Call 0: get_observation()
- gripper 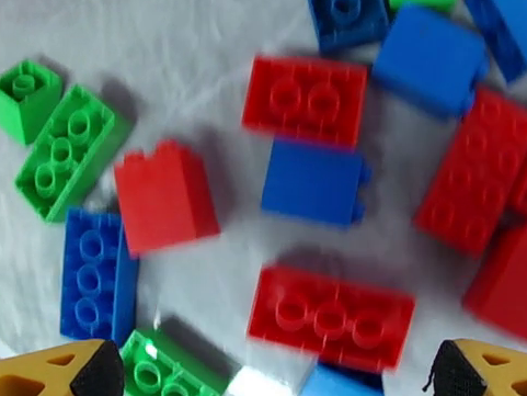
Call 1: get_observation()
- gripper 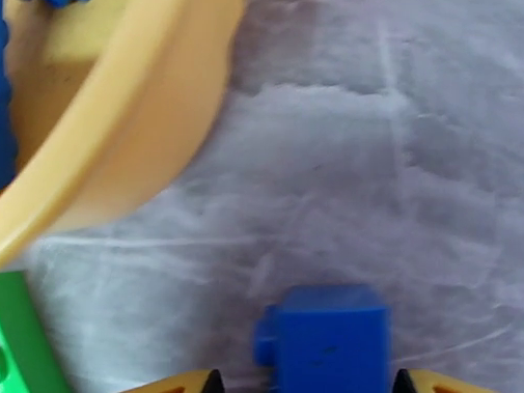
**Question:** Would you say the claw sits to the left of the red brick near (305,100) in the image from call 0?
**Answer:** Yes

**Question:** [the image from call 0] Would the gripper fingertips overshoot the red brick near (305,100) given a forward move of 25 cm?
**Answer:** Yes

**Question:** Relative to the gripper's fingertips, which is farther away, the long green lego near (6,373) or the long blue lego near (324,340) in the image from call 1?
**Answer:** The long green lego

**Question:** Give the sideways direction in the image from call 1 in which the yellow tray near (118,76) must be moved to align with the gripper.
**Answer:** Right

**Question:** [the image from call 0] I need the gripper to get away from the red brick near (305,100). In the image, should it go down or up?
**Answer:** Down

